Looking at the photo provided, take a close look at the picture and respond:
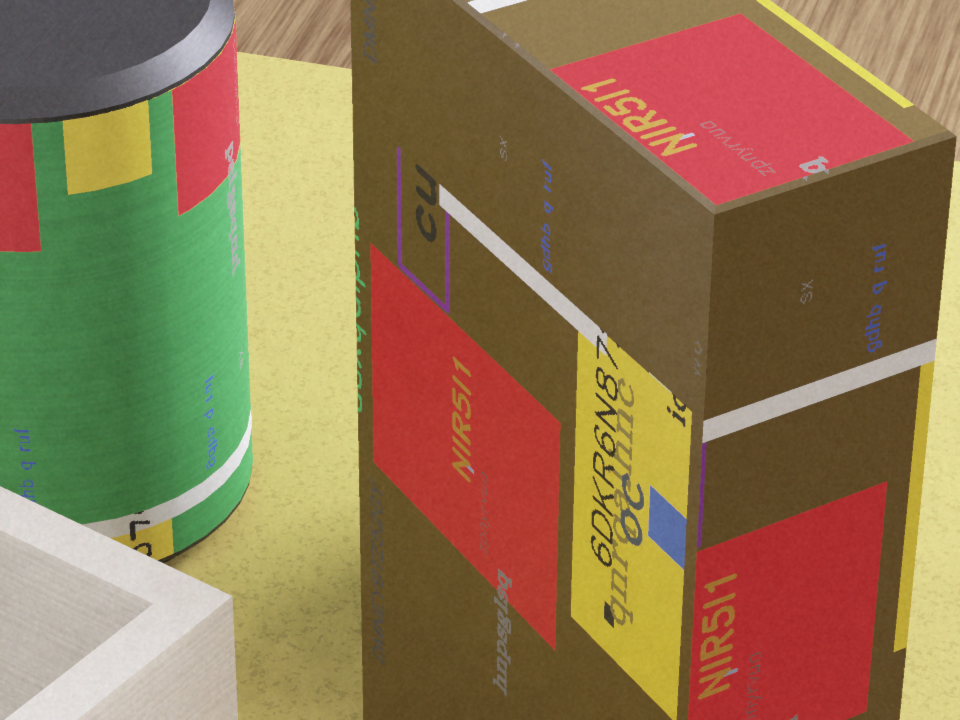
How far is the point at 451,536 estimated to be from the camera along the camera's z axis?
554 millimetres

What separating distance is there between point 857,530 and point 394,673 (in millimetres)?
120

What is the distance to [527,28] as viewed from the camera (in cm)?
49.0

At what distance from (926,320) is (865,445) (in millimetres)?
21

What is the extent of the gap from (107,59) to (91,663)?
7.04 inches

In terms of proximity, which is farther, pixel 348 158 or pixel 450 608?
pixel 348 158

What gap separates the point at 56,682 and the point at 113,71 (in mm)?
178

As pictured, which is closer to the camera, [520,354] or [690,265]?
[690,265]

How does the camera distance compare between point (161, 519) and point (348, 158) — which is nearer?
point (161, 519)

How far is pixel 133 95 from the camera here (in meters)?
0.598

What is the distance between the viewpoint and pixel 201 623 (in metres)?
0.457

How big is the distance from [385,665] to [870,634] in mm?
112

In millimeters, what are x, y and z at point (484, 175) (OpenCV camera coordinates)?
(1, -27, 506)

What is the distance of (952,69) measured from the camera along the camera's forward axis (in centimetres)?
209.4

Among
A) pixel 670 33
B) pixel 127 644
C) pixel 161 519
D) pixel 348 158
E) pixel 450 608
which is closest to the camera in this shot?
pixel 127 644

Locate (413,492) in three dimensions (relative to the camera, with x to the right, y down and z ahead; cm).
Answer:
(-1.1, 2.2, 56.2)

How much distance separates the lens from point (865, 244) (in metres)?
0.469

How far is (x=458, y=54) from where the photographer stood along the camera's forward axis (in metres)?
0.502

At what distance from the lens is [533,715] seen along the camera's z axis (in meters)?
0.547

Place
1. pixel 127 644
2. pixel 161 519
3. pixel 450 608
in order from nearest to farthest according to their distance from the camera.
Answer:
pixel 127 644
pixel 450 608
pixel 161 519

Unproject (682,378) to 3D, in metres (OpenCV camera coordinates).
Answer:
(0.028, 0.003, 0.471)

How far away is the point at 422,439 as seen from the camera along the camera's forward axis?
553 mm

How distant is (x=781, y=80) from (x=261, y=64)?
0.359 meters
